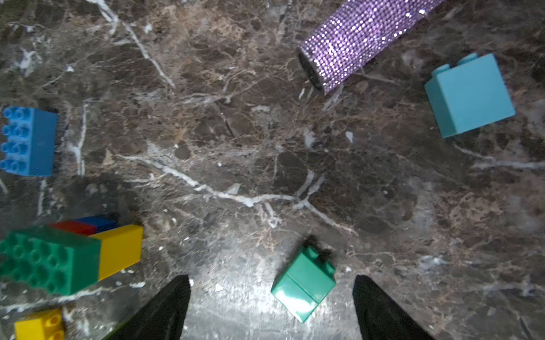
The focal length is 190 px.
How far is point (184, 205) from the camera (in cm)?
17.8
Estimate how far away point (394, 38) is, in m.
0.125
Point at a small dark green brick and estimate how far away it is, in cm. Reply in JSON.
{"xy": [303, 283], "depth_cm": 14.2}
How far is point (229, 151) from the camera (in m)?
0.169
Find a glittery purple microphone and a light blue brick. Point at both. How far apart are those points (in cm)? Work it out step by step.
Glittery purple microphone: pixel (362, 38), depth: about 11.6 cm
Light blue brick: pixel (469, 94), depth: about 12.2 cm
Offset across the image: about 7.7 cm
Depth offset = 12.2 - 11.6 = 0.6 cm
Straight-line distance = sqrt(offset across the image^2 + depth offset^2) = sqrt(7.7^2 + 0.6^2) = 7.7 cm
